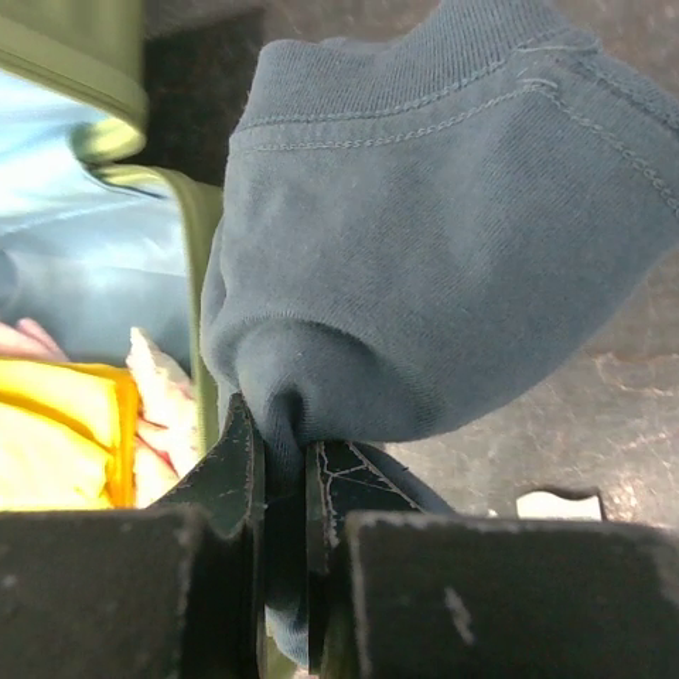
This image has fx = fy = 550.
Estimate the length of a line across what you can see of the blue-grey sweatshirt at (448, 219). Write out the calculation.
Real span: about 8.8 cm
Edge pixels: (387, 43), (510, 399)
Span in the image = sqrt((510 - 387)^2 + (399 - 43)^2) = 377 px
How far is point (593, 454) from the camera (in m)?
0.341
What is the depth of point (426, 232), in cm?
11.8
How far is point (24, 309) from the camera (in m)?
0.616
